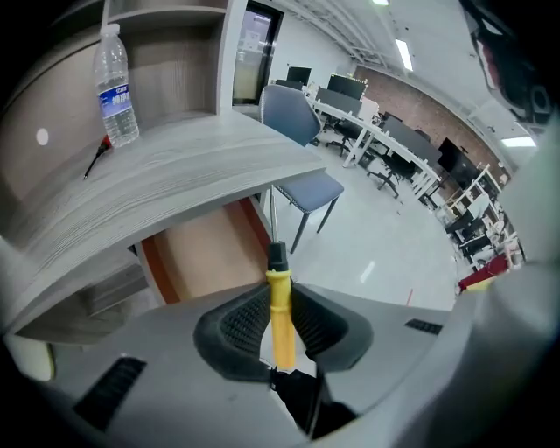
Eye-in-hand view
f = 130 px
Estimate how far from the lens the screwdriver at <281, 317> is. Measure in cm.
10.3 centimetres
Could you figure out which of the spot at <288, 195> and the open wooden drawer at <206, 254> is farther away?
the spot at <288, 195>
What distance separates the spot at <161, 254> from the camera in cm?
18.6 centimetres
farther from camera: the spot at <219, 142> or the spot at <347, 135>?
the spot at <347, 135>
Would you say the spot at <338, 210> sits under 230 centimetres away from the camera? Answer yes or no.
yes
